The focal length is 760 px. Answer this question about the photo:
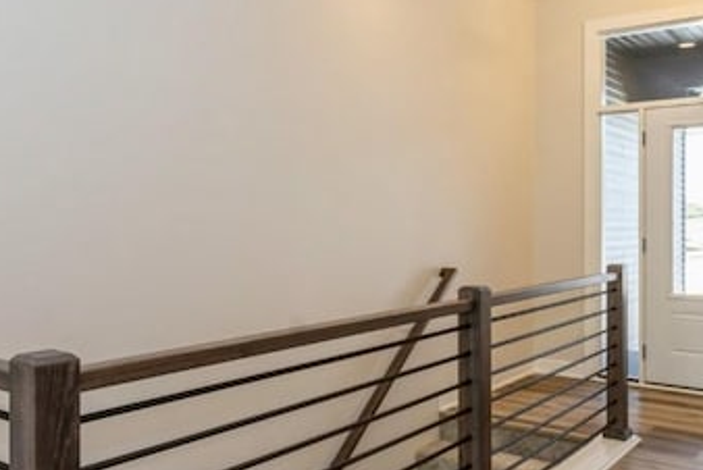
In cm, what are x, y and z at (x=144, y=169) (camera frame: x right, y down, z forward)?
(-78, -25, 285)

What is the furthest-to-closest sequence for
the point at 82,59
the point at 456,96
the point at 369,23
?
the point at 456,96 → the point at 369,23 → the point at 82,59

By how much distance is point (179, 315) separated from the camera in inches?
117

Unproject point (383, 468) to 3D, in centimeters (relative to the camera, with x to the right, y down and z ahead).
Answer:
(17, 124, 408)

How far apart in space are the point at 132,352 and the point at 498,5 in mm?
3779

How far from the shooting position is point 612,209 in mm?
5685

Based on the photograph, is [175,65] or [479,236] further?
[479,236]

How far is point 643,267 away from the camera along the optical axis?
5.59 m

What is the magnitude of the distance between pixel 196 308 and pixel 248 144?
0.76 m

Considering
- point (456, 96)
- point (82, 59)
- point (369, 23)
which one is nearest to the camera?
point (82, 59)

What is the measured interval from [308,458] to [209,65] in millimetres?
1869

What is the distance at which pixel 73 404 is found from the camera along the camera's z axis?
1.36 meters

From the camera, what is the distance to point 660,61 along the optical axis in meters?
5.63

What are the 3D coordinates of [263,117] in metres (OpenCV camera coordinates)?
(-0.40, -0.53, 3.38)

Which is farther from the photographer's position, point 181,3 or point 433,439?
point 433,439

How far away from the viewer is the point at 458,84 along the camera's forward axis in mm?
4913

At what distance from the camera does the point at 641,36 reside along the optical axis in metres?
5.62

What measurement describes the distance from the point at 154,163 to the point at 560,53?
3909mm

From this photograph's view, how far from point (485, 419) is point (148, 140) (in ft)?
5.26

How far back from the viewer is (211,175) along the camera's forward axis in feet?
10.2

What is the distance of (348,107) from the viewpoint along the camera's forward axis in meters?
3.92

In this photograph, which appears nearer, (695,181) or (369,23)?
(369,23)

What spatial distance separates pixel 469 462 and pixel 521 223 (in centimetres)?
327
